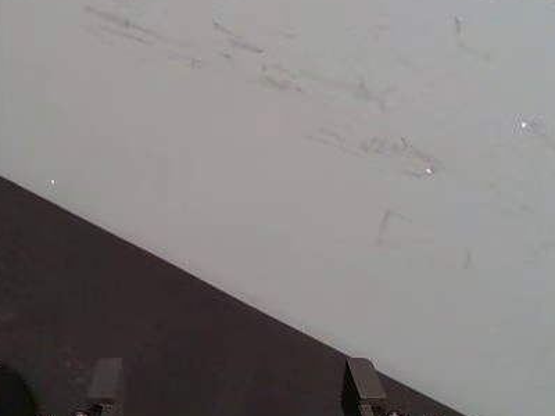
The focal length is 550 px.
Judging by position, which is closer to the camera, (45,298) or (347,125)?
(45,298)

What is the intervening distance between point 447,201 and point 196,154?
0.179 metres

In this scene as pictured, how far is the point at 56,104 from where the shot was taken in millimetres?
414

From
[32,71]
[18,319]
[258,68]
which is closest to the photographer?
[18,319]

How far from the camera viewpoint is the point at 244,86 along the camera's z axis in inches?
15.02

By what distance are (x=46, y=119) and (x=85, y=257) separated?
11.7cm

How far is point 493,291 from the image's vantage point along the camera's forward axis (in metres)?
0.398

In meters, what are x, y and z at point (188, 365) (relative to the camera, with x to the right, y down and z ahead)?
(-0.057, 0.101, 0.345)

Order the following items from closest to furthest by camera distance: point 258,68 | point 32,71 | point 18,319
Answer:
point 18,319, point 258,68, point 32,71

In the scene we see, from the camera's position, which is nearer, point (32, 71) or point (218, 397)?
point (218, 397)

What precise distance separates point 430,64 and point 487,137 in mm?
60

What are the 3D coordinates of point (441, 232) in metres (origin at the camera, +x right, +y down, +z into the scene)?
(0.112, 0.017, 0.390)

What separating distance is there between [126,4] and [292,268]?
0.746 feet

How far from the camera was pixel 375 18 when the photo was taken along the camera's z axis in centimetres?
35.2

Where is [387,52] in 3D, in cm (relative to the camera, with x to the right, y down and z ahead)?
(6.9, -9.9, 35.8)

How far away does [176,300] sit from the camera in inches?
15.65

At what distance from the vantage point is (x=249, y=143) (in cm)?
39.5

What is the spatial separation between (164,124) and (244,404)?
206 mm

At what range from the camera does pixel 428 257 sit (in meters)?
0.398

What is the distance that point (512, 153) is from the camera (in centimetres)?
36.5

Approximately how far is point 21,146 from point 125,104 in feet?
0.346

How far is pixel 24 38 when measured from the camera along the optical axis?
401 mm

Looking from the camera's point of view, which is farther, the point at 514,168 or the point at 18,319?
the point at 514,168
